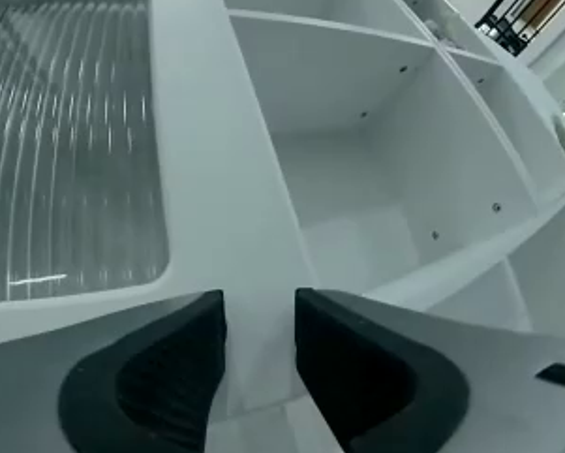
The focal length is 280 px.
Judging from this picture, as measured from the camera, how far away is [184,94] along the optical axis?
12.7cm

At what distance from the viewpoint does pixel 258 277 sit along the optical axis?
0.12 meters

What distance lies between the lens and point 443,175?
47.0 centimetres

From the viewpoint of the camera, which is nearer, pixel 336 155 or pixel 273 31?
pixel 273 31

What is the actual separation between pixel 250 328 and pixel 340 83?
43.7 centimetres

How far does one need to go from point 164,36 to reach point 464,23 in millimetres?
800

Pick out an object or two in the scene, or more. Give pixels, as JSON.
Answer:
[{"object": "door", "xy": [32, 145]}]

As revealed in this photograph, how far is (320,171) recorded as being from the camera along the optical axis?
1.729 ft

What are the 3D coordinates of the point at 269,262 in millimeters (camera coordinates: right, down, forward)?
(-6, 16, 125)

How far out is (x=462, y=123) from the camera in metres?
0.41

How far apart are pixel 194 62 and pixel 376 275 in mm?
457

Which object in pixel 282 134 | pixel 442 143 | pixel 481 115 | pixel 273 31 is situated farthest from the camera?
pixel 282 134

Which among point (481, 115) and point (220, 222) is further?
point (481, 115)

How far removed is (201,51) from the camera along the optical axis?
0.13 metres

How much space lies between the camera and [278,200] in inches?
5.07

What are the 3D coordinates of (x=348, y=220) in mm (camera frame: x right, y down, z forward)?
(118, -8, 513)

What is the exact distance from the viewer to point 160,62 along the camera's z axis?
0.13 meters

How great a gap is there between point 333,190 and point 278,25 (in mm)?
311
